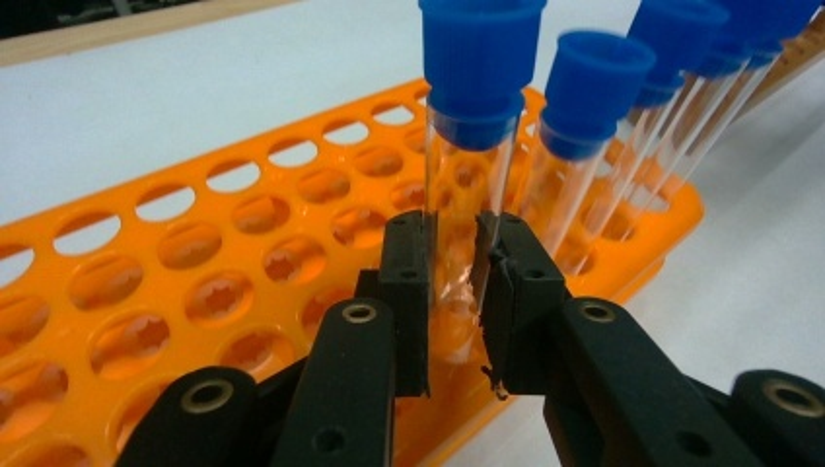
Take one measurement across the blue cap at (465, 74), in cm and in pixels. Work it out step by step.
True span ~ 1.5 cm
Opposite edges: (425, 74), (532, 74)
Apparent span = 532 - 425 = 107 px
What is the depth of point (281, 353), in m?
0.107
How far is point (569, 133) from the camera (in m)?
0.076
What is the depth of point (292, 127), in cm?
16.2
